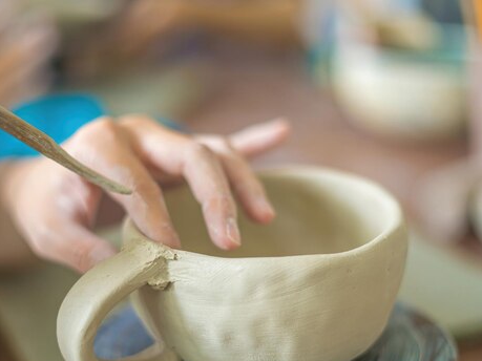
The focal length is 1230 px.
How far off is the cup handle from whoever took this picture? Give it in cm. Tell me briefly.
Looks like 46.3 cm.
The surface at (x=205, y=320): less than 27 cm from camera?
nope
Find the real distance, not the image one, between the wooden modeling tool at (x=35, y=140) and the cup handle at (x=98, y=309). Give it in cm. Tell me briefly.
~6.7 cm
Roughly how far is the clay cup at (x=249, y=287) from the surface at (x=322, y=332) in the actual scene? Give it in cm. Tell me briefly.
Somewhere around 3.6 cm.
